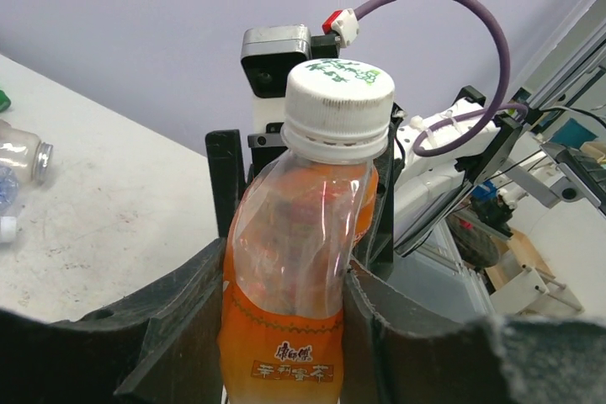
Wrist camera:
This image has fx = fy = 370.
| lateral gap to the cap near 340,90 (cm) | right 1.8 |
